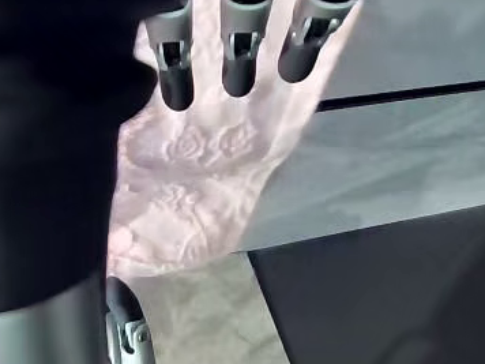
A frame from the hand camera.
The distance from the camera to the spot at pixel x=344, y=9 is 13 cm.
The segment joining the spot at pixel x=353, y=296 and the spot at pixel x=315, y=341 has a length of 8 cm.
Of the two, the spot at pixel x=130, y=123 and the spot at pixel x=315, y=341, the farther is the spot at pixel x=315, y=341.
